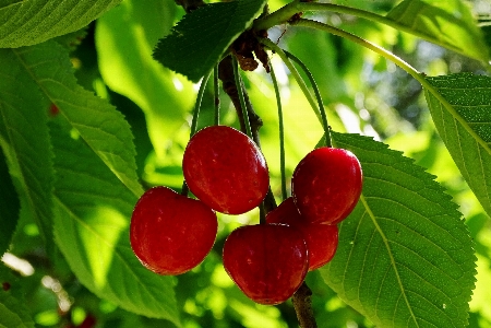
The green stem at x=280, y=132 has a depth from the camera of 27 cm.
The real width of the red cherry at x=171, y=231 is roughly 2 cm.
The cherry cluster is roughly 6 cm across.
